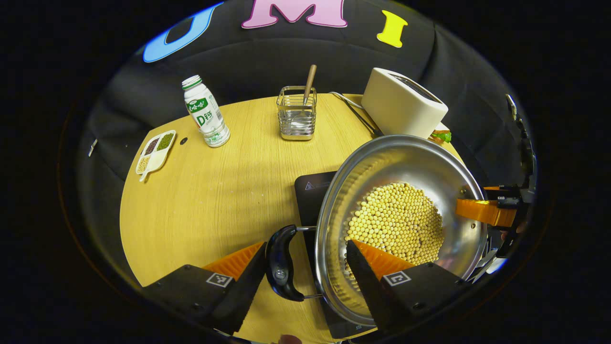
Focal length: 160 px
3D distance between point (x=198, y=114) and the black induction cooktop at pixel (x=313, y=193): 27.9 centimetres
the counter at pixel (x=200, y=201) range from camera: 24.8 centimetres
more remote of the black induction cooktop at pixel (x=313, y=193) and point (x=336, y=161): point (x=336, y=161)
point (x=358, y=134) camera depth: 35.0 centimetres
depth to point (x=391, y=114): 29.7 centimetres
